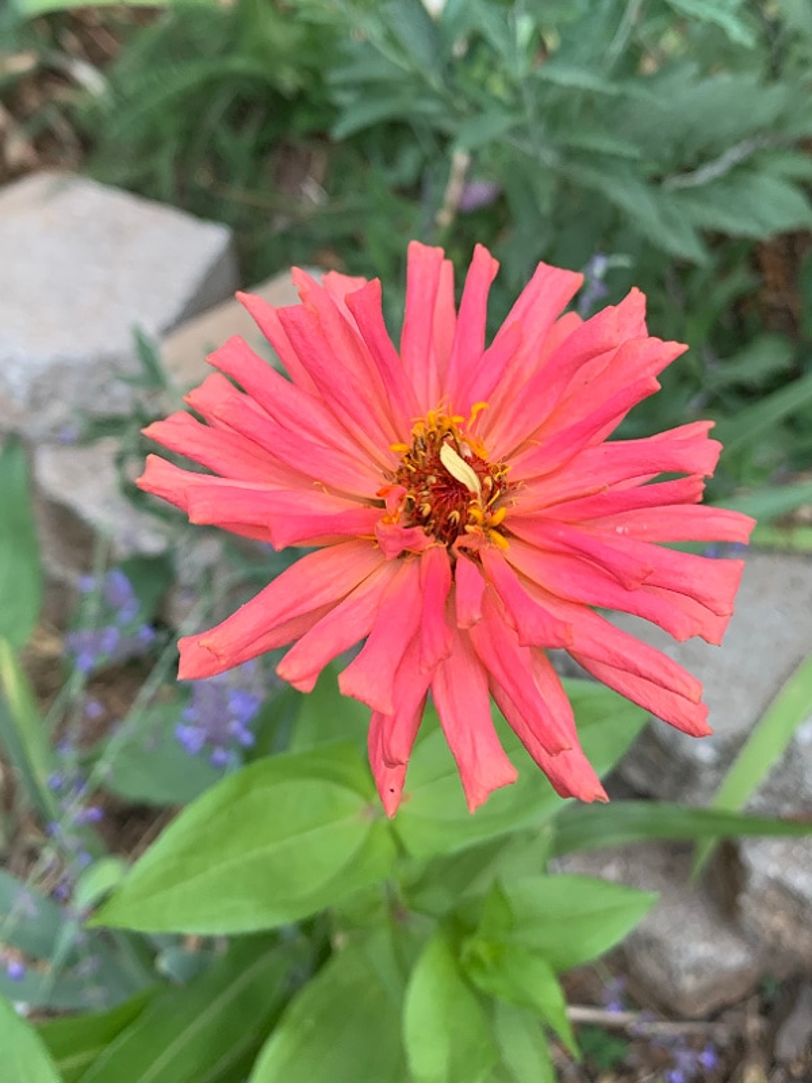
The yellow flower center or the small purple wildflower at pixel (218,720), which one's closer? yellow flower center
The spot at pixel (95,494) or the flower petal at pixel (282,608), which one's closer? flower petal at pixel (282,608)
The gray stone at pixel (677,933) or the green leaf at pixel (261,850), which one's closer? green leaf
The coral pink flower at pixel (454,513) or the spot at pixel (791,776), which one's closer? coral pink flower at pixel (454,513)
